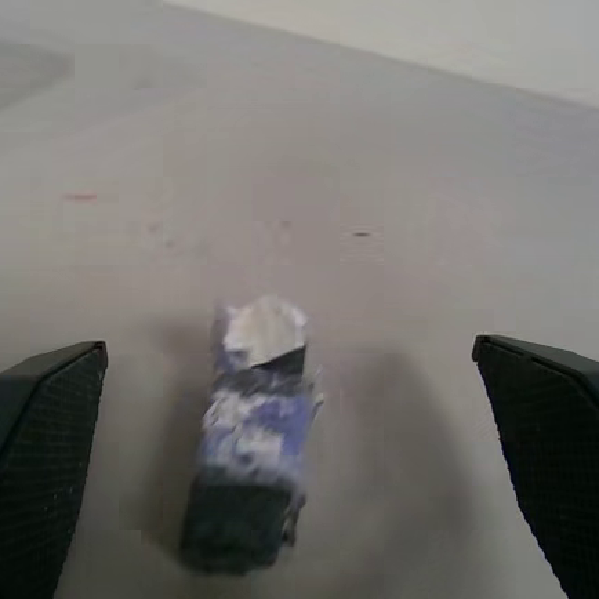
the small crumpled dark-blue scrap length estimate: 2 inches
